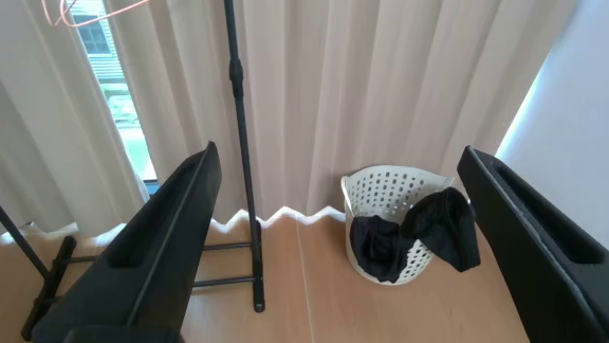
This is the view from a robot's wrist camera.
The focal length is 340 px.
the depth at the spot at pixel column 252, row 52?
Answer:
Around 1.012 m.
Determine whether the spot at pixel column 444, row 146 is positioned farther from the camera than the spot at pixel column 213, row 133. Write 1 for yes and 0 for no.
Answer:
1
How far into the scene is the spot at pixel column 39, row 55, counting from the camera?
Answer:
Approximately 0.986 m.
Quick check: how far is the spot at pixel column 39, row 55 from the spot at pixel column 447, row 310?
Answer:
I get 1.574 m.
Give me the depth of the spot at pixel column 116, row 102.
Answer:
The spot at pixel column 116, row 102 sits about 1.109 m away.
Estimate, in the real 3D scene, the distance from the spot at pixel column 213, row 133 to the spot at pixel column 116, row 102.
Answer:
Looks like 0.311 m.
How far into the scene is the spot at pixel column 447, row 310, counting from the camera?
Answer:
The spot at pixel column 447, row 310 sits about 1.275 m away.
